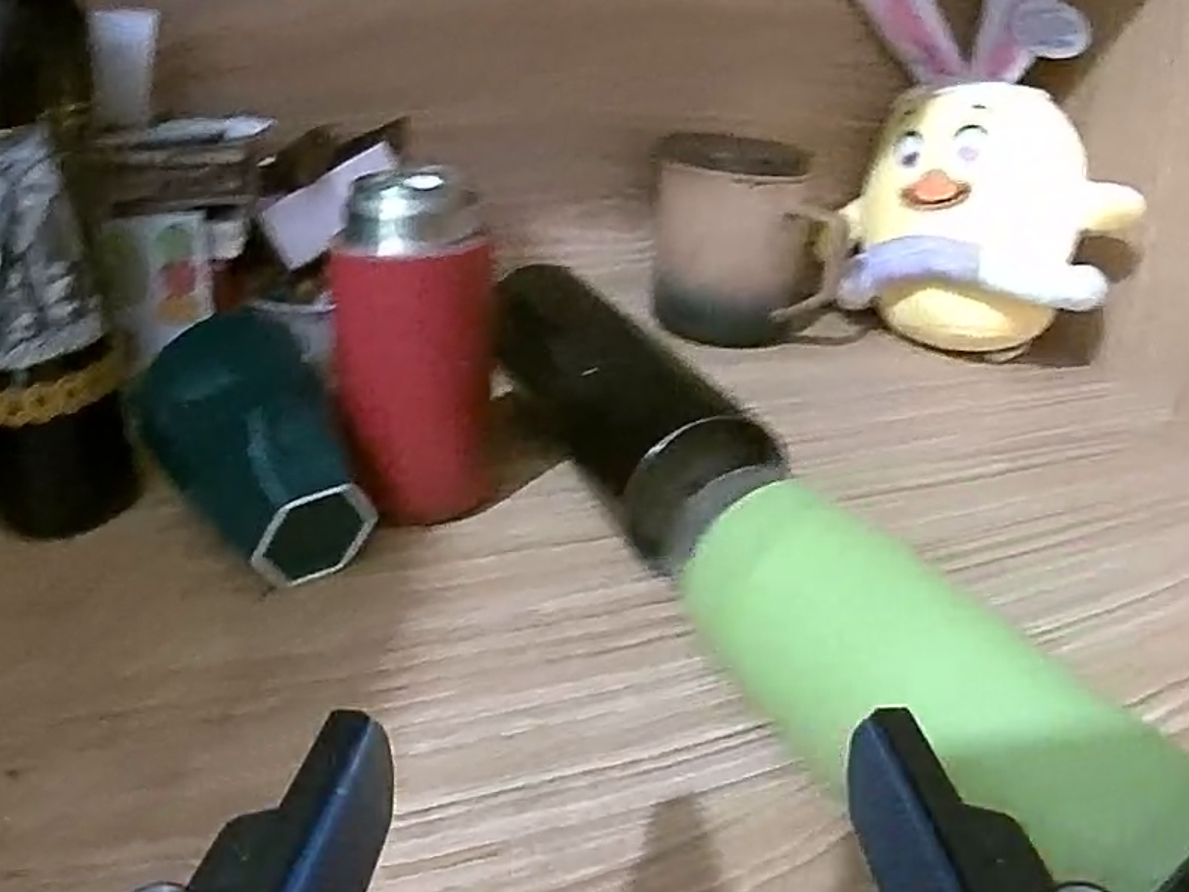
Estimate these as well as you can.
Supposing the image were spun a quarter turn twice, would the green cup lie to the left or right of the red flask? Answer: right
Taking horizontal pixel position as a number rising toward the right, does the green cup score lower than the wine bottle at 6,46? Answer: no
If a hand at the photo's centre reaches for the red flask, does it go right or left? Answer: left
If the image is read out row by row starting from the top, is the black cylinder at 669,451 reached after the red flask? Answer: yes
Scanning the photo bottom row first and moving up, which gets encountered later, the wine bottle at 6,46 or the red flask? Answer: the wine bottle
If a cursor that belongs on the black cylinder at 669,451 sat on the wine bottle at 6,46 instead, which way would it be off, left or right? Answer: left
